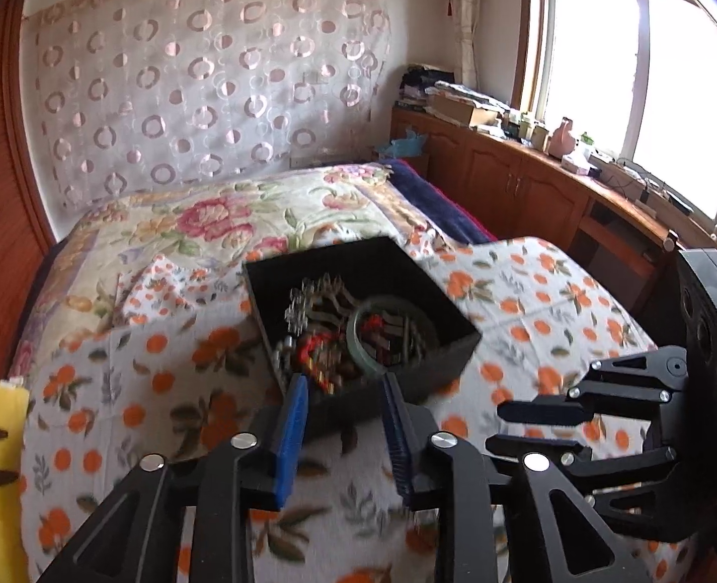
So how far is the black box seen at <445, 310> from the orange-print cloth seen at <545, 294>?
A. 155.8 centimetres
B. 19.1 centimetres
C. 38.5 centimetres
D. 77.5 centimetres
B
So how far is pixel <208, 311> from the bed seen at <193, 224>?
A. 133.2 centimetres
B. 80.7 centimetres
B
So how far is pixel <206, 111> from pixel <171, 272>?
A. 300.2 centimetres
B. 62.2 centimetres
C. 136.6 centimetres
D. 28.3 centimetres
C
